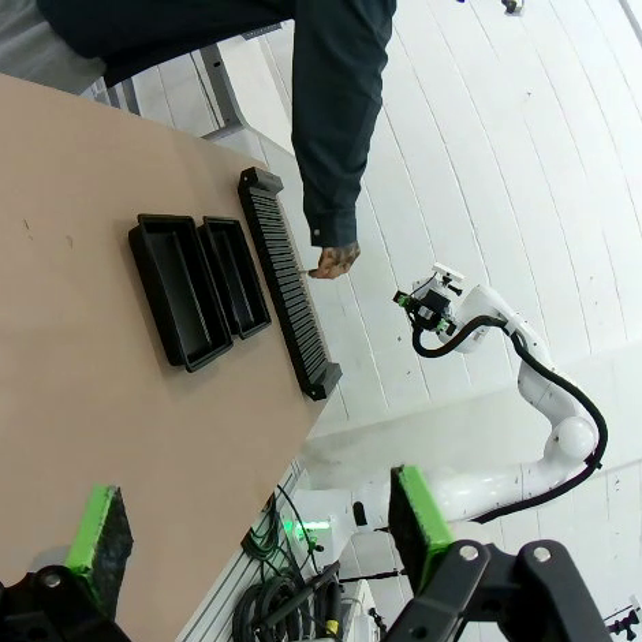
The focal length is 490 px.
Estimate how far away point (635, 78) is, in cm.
155.9
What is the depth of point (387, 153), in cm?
200.5
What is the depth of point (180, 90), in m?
2.274
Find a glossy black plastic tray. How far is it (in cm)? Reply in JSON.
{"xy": [186, 269], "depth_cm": 66.0}
